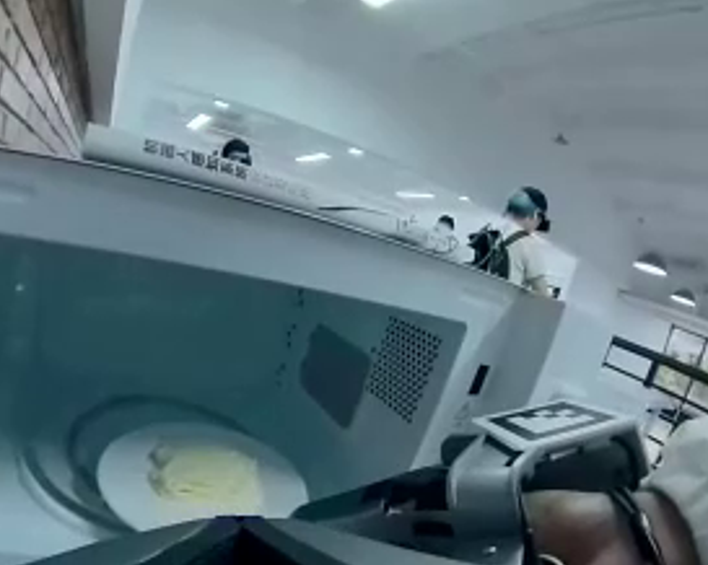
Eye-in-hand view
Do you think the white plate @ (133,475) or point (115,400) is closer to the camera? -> the white plate @ (133,475)
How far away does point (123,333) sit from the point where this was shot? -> 372 mm
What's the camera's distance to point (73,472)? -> 205 mm
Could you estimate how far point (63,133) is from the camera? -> 1064 mm
